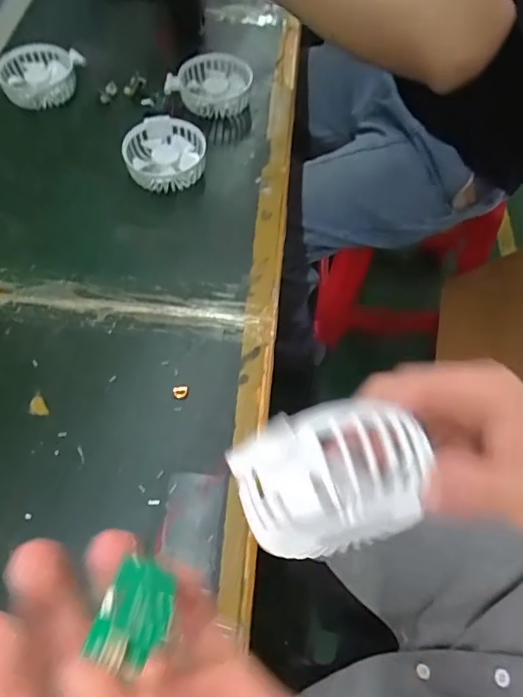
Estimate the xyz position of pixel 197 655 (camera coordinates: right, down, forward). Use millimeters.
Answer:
(-24, 115, 182)

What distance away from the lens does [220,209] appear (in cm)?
56.3

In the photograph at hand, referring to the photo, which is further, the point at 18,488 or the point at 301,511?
the point at 18,488

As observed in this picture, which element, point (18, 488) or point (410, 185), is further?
point (410, 185)

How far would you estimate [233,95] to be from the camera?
58.4 cm

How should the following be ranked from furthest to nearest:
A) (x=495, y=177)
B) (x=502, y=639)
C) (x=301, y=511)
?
1. (x=495, y=177)
2. (x=502, y=639)
3. (x=301, y=511)

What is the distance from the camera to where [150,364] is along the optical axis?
445mm

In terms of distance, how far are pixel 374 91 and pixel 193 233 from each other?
0.468 m

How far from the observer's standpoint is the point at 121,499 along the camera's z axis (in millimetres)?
386

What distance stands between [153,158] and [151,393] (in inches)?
10.94

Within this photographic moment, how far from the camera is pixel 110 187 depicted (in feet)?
1.758

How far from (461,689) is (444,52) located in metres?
0.574

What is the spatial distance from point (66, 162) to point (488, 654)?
2.035 ft

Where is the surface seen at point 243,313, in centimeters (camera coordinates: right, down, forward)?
(-1.7, -3.4, 46.9)

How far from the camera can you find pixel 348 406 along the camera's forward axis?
199 mm

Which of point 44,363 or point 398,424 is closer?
point 398,424

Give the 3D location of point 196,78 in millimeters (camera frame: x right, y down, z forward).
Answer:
(-82, -343, 618)

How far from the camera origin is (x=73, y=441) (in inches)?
15.94

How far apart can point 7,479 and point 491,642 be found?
0.402 meters

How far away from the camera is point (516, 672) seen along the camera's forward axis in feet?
1.148

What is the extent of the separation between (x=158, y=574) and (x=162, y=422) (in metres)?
0.260

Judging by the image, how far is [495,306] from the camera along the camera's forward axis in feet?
3.050

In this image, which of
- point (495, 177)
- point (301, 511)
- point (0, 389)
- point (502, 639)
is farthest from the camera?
point (495, 177)
